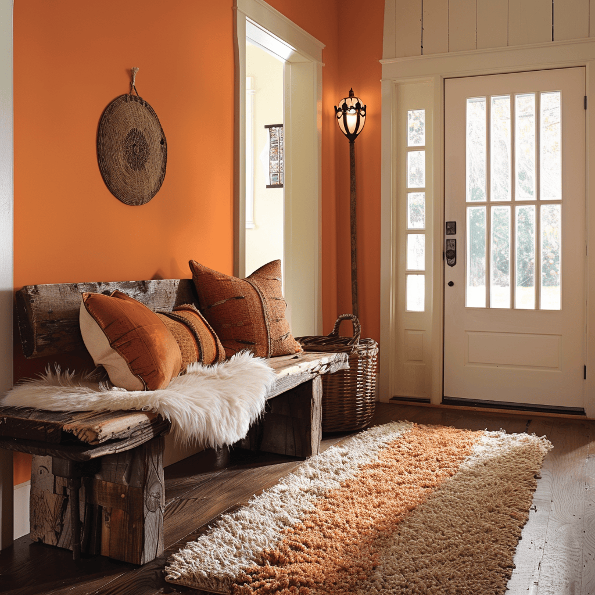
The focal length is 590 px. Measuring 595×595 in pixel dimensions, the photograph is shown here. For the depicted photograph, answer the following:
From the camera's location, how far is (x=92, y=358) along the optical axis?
6.66 ft

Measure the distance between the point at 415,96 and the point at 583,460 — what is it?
245 centimetres

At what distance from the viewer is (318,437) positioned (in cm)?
269

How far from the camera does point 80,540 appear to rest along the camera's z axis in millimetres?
1737

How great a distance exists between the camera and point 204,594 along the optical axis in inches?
61.1

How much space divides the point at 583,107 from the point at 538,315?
126cm

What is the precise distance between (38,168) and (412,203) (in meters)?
2.56

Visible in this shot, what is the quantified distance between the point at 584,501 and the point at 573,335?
1572mm

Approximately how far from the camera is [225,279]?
8.29 feet

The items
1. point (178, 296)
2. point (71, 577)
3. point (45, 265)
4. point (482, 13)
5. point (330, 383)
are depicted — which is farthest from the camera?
point (482, 13)

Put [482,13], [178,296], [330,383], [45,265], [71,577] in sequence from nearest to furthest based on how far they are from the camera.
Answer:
[71,577] → [45,265] → [178,296] → [330,383] → [482,13]

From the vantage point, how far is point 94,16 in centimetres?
211

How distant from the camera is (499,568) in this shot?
1.65 metres

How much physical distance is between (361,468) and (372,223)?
1970 millimetres

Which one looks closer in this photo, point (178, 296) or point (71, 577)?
point (71, 577)

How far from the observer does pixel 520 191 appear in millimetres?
3621

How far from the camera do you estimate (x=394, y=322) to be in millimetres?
3953

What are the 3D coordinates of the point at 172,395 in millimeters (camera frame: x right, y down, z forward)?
(-365, 286, 1726)

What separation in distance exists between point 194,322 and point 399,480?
102 cm

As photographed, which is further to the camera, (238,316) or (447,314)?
(447,314)

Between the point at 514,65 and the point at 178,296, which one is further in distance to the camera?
the point at 514,65

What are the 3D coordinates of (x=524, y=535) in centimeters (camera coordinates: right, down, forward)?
(73, 77, 190)

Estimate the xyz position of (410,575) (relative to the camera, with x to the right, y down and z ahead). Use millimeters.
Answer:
(309, 760, 1613)
